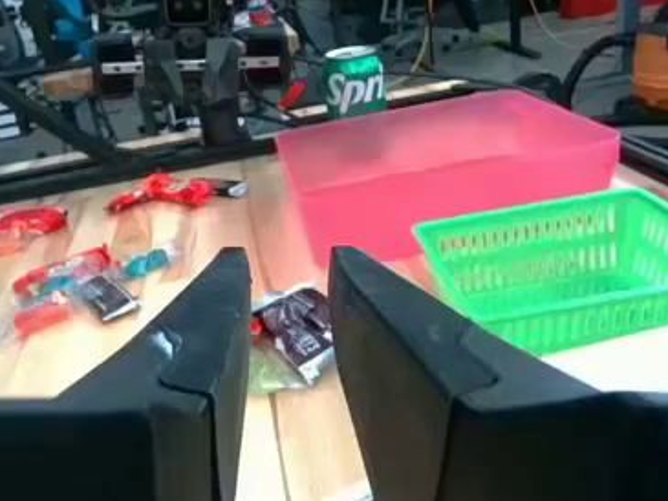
**Question:** Moving sideways at a steady speed, the green basket at column 575, row 271 would exit the picture quickest by heading which way, right or left?
[A] left
[B] right
**Answer:** B

**Question:** If the goal is to get the green basket at column 575, row 271 farther from the photo's vertical midline, should I tap its left or right side?
[A] right
[B] left
**Answer:** B

